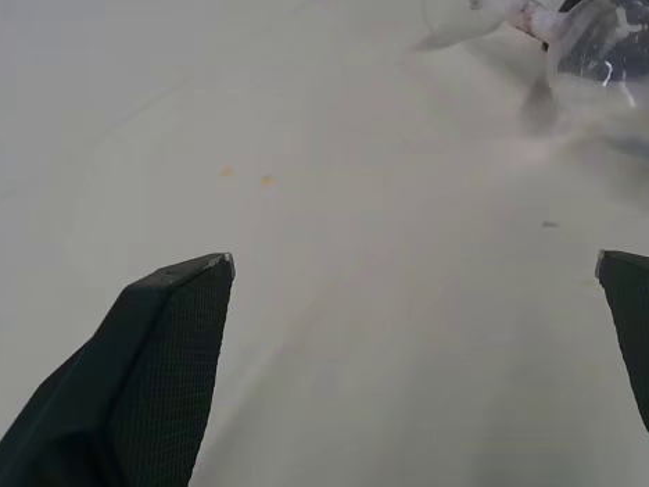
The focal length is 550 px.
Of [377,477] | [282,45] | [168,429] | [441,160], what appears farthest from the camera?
[282,45]

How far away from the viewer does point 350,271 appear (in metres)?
0.202

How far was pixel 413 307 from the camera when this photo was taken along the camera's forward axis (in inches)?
7.34

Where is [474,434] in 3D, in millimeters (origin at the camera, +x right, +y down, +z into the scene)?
(42, 53, 149)

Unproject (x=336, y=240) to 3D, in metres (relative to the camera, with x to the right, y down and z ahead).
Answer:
(0.005, -0.001, 0.214)

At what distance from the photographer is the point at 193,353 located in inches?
3.37

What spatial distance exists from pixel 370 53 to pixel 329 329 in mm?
198

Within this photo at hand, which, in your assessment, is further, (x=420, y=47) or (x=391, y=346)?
(x=420, y=47)

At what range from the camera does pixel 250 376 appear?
175 millimetres

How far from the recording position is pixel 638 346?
86mm

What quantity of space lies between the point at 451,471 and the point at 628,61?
0.177 meters

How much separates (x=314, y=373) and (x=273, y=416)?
0.71 inches

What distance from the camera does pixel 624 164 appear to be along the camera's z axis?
229 millimetres

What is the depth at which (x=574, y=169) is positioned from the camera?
9.07 inches

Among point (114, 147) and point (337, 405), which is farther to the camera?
point (114, 147)

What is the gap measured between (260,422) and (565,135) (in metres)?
0.188

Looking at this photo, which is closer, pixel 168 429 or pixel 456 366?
pixel 168 429

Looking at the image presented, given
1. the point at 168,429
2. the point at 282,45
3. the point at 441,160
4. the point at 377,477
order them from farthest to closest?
the point at 282,45 > the point at 441,160 > the point at 377,477 > the point at 168,429

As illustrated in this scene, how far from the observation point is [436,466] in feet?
0.478

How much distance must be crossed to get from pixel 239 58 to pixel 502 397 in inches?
10.10

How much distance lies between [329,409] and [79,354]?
105 mm

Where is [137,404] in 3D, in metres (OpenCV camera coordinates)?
(-0.022, 0.019, 0.067)

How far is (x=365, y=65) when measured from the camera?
12.20 inches
